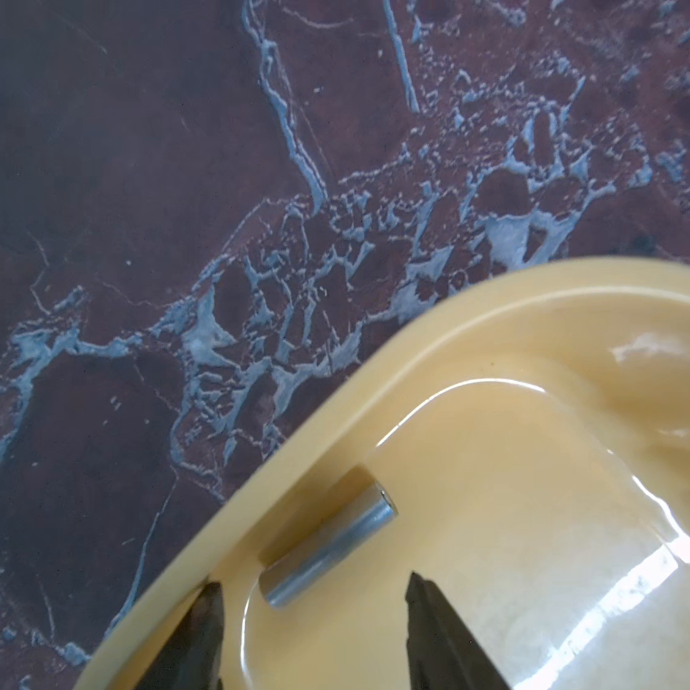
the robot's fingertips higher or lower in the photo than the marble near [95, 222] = lower
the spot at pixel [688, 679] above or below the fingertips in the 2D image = below
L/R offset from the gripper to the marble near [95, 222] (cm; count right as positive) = -8.0
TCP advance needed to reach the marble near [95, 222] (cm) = 9.2
